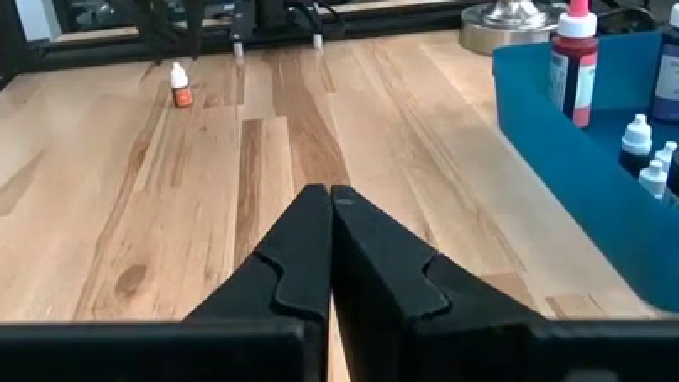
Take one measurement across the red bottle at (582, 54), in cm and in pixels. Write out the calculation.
True size ~ 3.4 cm
Edge pixels: (554, 53), (598, 56)
Apparent size = sqrt((598 - 554)**2 + (56 - 53)**2) = 44 px
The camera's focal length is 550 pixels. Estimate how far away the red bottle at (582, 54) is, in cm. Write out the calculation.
Depth = focal length * true size / apparent size = 550 * 3.4 / 44 = 42.5 cm
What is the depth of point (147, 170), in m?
0.476
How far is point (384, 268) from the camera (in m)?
0.070
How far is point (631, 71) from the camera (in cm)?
47.6
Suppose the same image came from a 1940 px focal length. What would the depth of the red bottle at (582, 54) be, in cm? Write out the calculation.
Depth = focal length * true size / apparent size = 1940 * 3.4 / 44 = 149.9 cm
